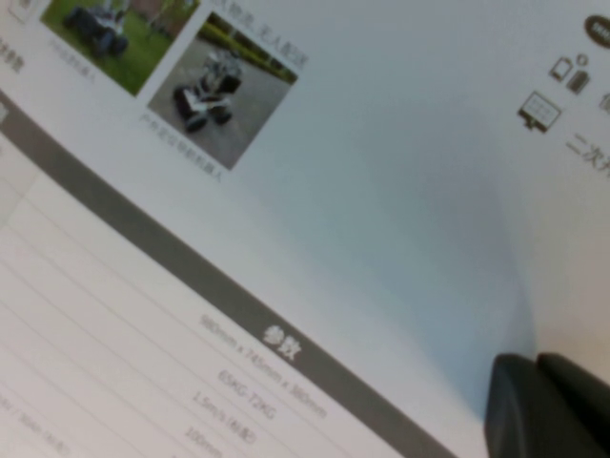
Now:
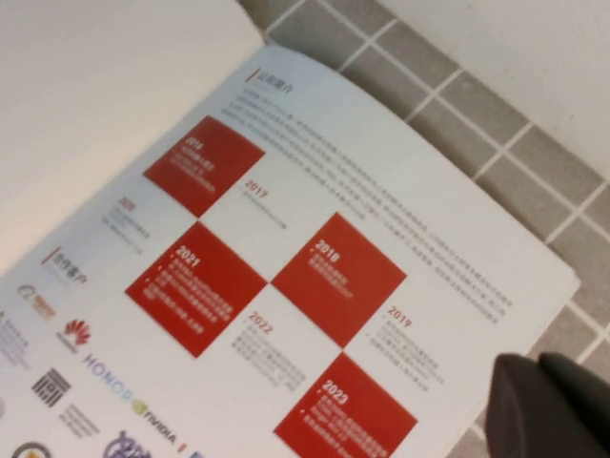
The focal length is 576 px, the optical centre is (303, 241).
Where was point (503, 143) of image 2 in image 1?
out of view
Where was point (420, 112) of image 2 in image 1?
out of view
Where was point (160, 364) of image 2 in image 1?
[191, 204]
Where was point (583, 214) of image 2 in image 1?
out of view
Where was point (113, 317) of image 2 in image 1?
[92, 124]
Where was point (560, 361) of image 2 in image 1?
on the gripper
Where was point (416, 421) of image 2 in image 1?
out of view
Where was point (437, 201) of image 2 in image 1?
out of view
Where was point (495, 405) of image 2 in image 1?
on the gripper
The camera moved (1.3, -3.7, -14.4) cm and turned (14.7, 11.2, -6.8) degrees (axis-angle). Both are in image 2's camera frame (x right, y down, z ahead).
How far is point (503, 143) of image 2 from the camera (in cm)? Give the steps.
Same point in image 1: out of view, so can't triangulate
Depth ~ 31.8 cm
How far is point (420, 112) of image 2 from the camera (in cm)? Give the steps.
Same point in image 1: out of view, so can't triangulate
Depth ~ 32.5 cm
